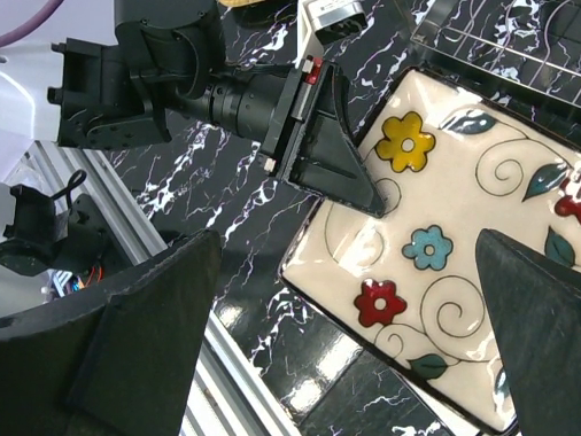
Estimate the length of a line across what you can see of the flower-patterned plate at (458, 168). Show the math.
True size: about 22.0 cm
Opposite edges: (385, 359), (538, 129)
Size in the image = sqrt((538 - 385)^2 + (359 - 129)^2) = 276 px
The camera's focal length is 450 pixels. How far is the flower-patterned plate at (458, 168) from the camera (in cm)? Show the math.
Depth = focal length * true size / size in the image = 450 * 22.0 / 276 = 35.9 cm
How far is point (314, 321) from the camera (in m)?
0.438
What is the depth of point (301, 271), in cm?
41.0
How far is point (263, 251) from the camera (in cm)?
49.1
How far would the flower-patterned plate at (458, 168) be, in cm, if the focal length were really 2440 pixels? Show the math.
Depth = focal length * true size / size in the image = 2440 * 22.0 / 276 = 194.5 cm
